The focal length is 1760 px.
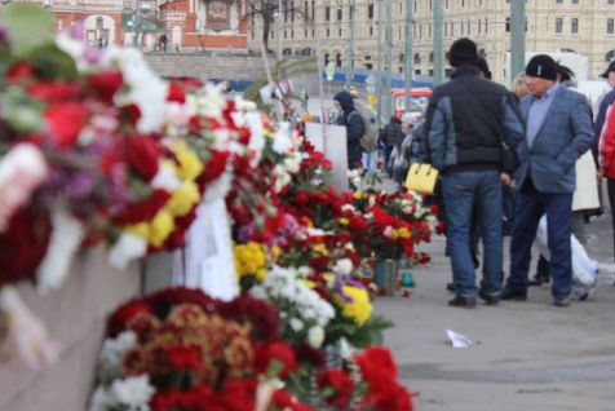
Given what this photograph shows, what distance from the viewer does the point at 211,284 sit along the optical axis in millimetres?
6128

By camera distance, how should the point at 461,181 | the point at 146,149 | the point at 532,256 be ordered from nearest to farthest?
the point at 146,149 → the point at 461,181 → the point at 532,256

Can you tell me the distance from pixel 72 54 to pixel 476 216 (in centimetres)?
952

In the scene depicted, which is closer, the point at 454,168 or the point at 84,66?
the point at 84,66

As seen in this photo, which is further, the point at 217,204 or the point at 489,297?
the point at 489,297

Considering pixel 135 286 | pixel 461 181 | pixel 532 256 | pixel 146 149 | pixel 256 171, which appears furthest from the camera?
pixel 532 256

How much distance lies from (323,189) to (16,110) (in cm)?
887

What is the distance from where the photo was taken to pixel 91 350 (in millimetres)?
5164

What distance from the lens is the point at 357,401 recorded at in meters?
5.88

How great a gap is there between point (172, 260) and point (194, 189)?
101cm

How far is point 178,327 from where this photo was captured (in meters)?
5.21

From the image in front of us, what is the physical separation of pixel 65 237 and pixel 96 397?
6.89 feet

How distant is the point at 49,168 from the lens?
293cm

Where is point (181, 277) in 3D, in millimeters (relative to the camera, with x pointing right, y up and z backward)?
(-440, -251, -6163)

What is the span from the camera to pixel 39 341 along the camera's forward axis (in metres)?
3.24

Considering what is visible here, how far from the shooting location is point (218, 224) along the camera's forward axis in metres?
6.34

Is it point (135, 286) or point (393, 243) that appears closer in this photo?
point (135, 286)

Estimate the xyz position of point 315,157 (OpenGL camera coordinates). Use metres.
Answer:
(0.06, 0.34, -12.37)

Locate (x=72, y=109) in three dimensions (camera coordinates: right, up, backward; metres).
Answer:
(-0.40, 0.16, -3.01)

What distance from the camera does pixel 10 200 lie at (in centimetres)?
284

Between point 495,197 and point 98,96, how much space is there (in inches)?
362

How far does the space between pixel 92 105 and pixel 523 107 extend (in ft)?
34.0

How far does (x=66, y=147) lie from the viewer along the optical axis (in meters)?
2.96
